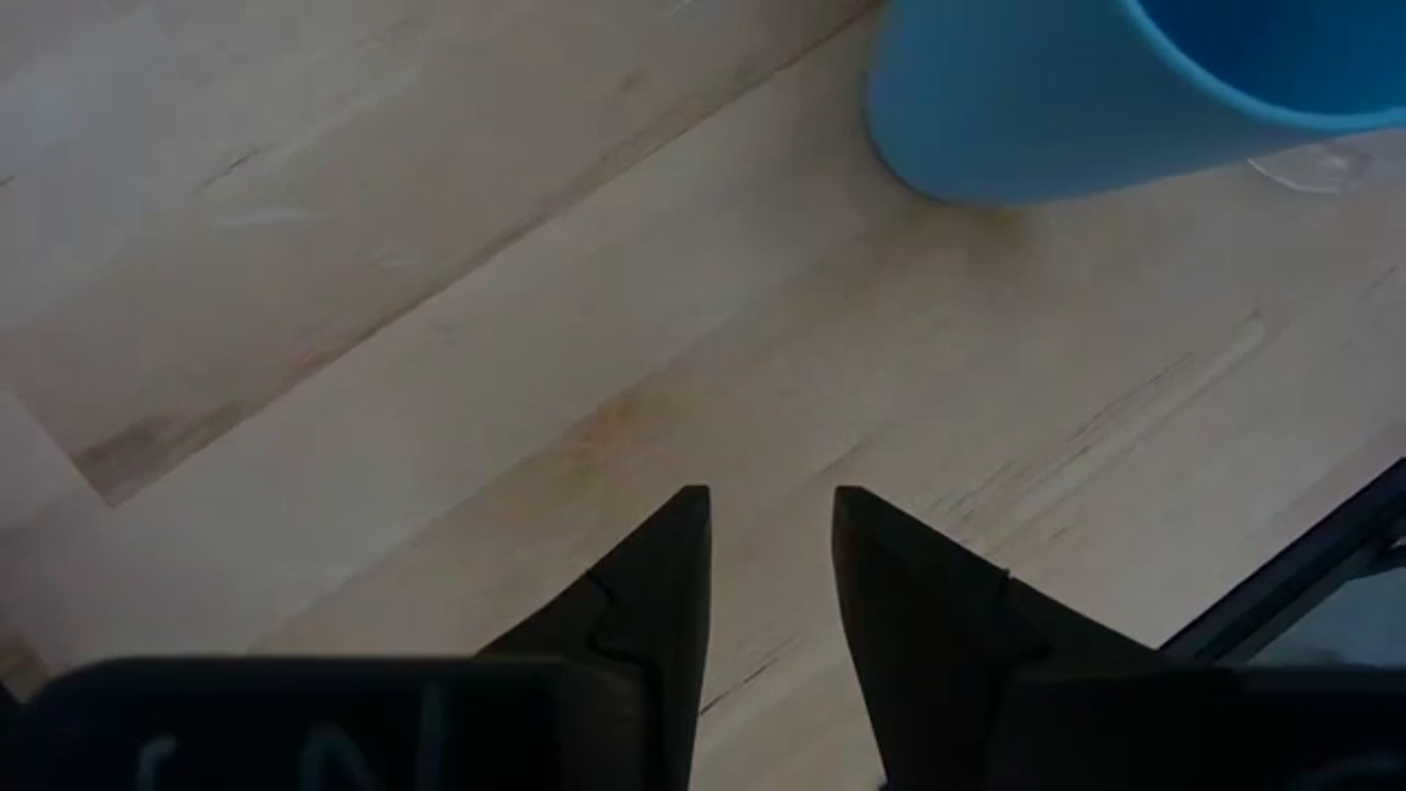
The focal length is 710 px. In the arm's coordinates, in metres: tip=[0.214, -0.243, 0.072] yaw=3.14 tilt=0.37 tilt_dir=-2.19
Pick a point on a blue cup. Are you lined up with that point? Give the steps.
Blue cup: at (1046, 99)
Spot straight below the gripper: (683, 462)
Gap right in the picture ≈ 0.047 m
Gap up in the picture ≈ 0.068 m
Picture right, in the arm's axes = (cos(yaw), sin(yaw)) = (cos(3.14), sin(3.14)) = (-1.000, 0.002)
Picture up, in the arm's axes = (-sin(yaw), cos(yaw)) = (-0.002, -1.000)
Move = gap right · picture right + gap up · picture up = 0.047 · (-1.000, 0.002) + 0.068 · (-0.002, -1.000) = (-0.047, -0.068) m
New position = tip + move = (0.214, -0.243) + (-0.047, -0.068) = (0.167, -0.311) m
Distance to move = √((-0.047)² + (-0.068)²) = 0.083 m
Lined up (within 0.02 m)? 0.083 ≥ 0.02, so no
